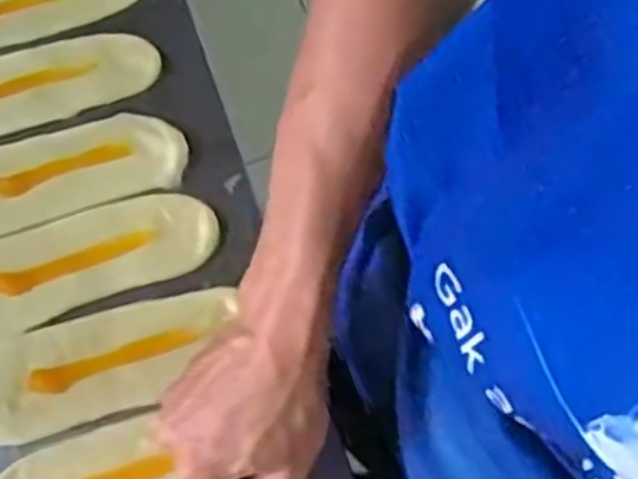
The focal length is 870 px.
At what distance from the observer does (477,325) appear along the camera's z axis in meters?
0.320

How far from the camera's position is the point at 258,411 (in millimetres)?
420

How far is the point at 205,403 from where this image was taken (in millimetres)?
433

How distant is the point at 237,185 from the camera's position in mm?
587

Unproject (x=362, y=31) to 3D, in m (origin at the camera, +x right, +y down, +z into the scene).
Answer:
(0.020, -0.096, 0.400)

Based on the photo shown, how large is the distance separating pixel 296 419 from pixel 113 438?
0.141m

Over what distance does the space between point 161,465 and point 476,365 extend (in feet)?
0.809

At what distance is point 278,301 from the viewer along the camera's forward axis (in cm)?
42.0

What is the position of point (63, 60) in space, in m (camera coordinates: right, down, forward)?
(-0.187, -0.130, 0.616)

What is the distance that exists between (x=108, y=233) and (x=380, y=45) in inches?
9.97

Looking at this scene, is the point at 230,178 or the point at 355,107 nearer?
the point at 355,107

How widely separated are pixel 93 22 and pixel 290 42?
1.178 metres

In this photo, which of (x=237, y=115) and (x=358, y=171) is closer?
(x=358, y=171)

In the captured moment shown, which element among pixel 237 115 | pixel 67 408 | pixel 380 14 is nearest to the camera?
pixel 380 14

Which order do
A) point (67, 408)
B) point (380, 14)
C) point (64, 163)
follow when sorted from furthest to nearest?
point (64, 163) > point (67, 408) > point (380, 14)

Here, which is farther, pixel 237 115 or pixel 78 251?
pixel 237 115

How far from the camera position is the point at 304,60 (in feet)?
1.356

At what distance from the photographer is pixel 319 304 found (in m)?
0.417

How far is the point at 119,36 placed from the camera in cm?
62.7

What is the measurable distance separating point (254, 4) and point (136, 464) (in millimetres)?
1407

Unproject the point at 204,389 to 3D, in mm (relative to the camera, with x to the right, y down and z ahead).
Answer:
(-58, 75, 435)

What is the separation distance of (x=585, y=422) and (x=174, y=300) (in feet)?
1.068

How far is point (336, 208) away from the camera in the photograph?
0.410 meters
